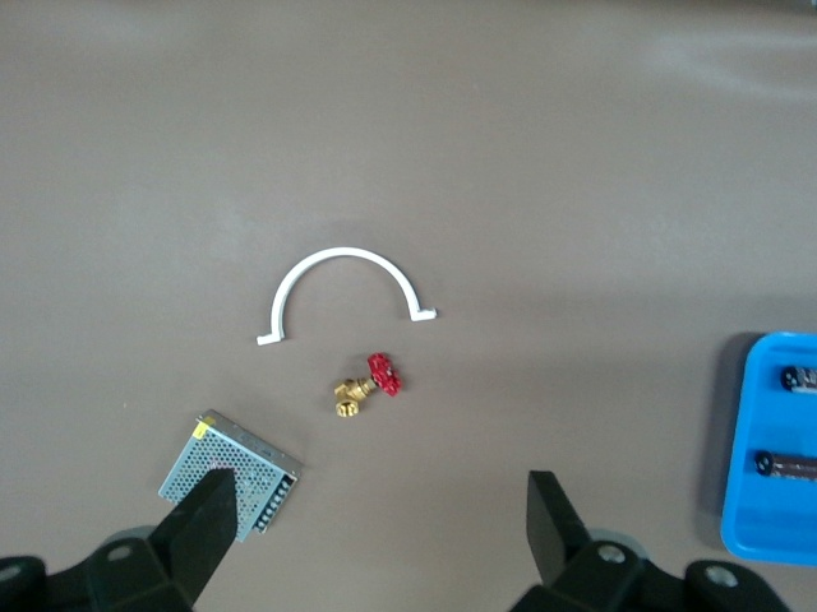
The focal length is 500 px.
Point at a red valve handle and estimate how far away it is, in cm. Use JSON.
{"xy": [387, 379], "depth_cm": 53.2}
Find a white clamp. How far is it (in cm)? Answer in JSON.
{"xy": [418, 313], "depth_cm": 54.4}
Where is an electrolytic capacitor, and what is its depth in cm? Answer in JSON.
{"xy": [784, 466], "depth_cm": 55.4}
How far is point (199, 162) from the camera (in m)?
0.551
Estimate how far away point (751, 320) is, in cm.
56.9
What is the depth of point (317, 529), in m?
0.587
